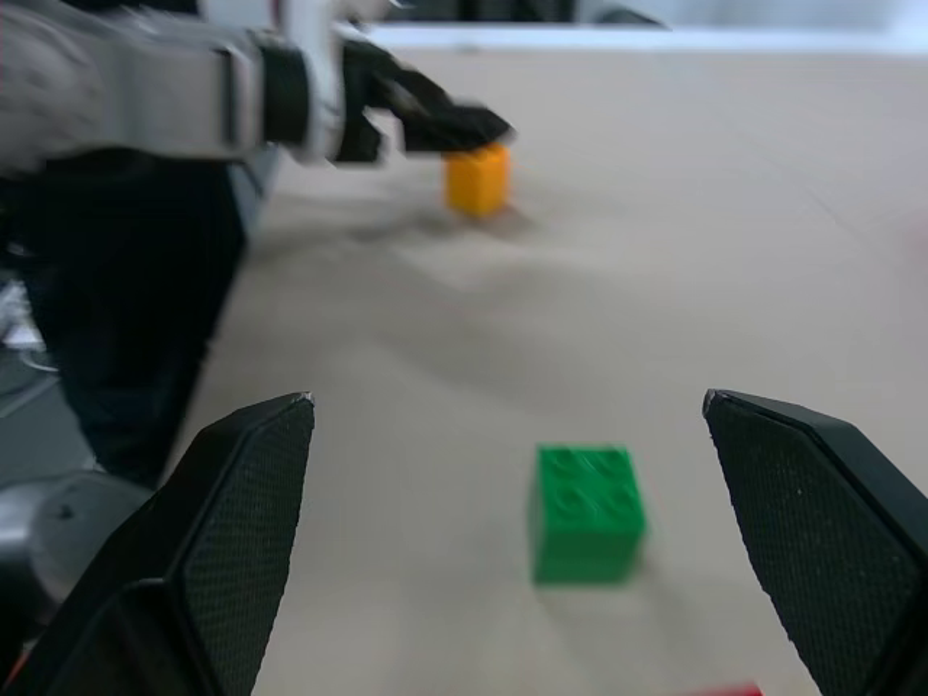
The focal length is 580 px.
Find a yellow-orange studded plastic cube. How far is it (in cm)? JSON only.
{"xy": [474, 174], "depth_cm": 35.8}
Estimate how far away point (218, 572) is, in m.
0.063
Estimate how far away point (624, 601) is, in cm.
18.8
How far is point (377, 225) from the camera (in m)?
0.364
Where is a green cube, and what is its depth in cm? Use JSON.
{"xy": [587, 525], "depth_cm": 16.9}
